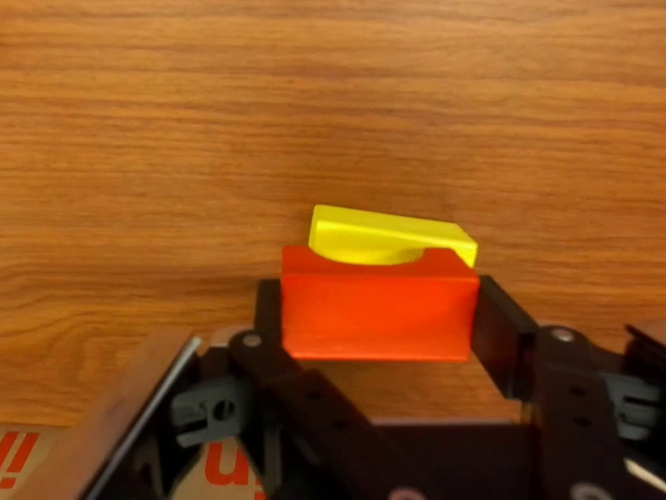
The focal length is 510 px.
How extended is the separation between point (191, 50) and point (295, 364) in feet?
0.476

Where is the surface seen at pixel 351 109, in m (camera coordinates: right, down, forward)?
(0.007, -0.058, 0.211)

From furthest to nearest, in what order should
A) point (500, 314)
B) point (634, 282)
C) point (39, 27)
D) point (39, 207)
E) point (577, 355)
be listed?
1. point (634, 282)
2. point (39, 207)
3. point (39, 27)
4. point (500, 314)
5. point (577, 355)

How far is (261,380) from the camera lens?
3.99 inches

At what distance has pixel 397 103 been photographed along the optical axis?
0.212 meters

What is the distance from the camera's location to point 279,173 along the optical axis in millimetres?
217

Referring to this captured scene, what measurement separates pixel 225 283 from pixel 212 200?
39mm

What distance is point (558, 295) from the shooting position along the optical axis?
9.60 inches

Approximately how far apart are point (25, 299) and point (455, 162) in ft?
0.670

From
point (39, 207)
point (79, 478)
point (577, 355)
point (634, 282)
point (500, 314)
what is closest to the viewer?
point (79, 478)

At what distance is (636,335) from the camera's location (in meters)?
0.127

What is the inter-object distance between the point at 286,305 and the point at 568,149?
0.471 feet

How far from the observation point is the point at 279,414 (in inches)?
3.69

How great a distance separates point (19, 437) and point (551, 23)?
31.0 centimetres

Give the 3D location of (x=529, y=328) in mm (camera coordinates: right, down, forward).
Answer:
(50, 20, 134)

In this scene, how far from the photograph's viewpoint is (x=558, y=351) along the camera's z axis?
0.121 meters

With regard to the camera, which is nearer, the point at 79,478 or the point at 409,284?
the point at 79,478

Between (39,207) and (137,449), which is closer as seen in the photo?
(137,449)

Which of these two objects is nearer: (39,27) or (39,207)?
(39,27)

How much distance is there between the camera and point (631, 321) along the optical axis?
0.822 feet

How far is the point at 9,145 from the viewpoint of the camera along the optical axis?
0.674 ft

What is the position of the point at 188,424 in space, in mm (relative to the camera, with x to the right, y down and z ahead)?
(-32, 39, 111)

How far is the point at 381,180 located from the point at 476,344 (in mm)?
87
